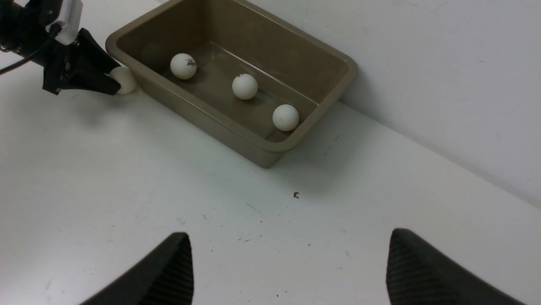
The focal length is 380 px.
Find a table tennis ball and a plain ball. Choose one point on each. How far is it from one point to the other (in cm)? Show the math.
Table tennis ball: at (245, 83), depth ~ 58.7 cm
Plain ball: at (183, 62), depth ~ 58.6 cm
Offset in the image plane ~ 10.0 cm
Depth offset = 58.7 - 58.6 = 0.1 cm
Distance = sqrt(offset in the image plane**2 + depth offset**2) = sqrt(10.0**2 + 0.1**2) = 10.0 cm
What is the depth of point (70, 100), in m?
0.583
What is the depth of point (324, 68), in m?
0.599
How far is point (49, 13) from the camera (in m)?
0.439
